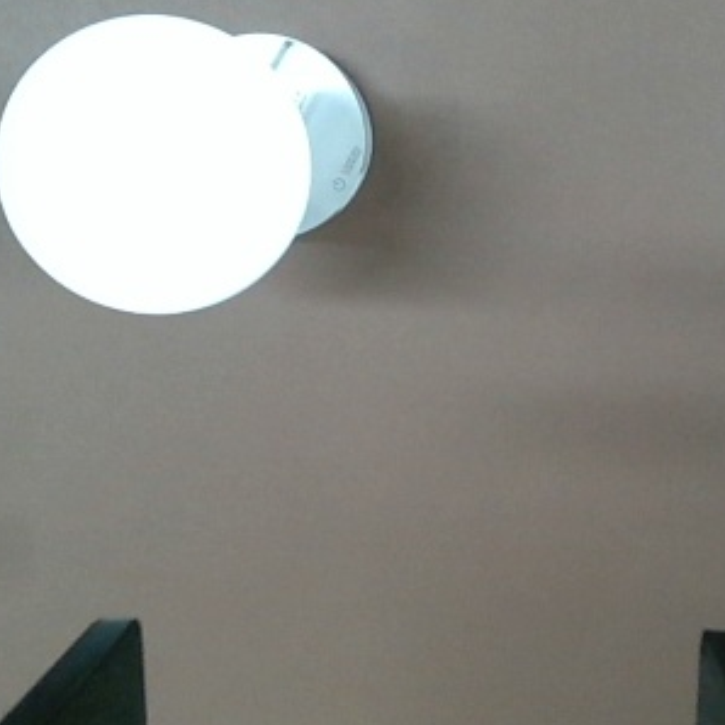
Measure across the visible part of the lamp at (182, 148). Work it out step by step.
Physical size ≈ 11.1 cm
Edges: (153, 311), (205, 26)
Size in pixels = √((205 − 153)² + (311 − 26)²) = 290 px
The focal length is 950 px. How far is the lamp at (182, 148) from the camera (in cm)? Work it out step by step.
Distance from the camera = focal length × physical size / size in pixels = 950 × 11.1 / 290 = 36.4 cm
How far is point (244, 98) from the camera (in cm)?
35.8
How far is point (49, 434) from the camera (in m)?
0.61
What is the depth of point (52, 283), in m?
0.59
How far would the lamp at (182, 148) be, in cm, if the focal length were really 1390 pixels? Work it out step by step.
Distance from the camera = focal length × physical size / size in pixels = 1390 × 11.1 / 290 = 53.2 cm
